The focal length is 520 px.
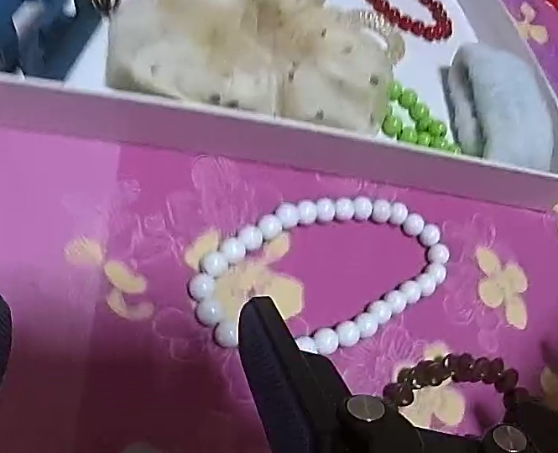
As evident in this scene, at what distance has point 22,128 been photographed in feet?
0.608

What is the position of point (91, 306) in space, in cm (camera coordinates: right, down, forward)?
(-6.2, 2.8, 16.4)

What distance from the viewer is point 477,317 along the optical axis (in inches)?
8.70

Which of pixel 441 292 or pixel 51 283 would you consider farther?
pixel 441 292

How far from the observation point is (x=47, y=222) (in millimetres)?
172

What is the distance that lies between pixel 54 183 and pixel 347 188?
12.4cm

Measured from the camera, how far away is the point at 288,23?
0.226 metres

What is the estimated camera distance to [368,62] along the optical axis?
22.3cm

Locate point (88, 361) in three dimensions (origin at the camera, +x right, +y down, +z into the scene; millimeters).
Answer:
(-59, 45, 155)

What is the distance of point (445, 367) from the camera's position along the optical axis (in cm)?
19.8

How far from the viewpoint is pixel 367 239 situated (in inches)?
8.62

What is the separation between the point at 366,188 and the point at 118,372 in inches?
5.24

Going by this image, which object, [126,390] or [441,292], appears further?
[441,292]

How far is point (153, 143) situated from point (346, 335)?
10.6 centimetres

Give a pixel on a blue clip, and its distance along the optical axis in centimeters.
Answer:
(29,15), 17.5 centimeters

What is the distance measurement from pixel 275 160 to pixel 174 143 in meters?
0.043

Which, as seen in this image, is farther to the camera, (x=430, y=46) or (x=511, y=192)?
(x=430, y=46)

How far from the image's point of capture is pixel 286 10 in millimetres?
225

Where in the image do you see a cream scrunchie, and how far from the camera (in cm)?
[247,40], 21.3 cm
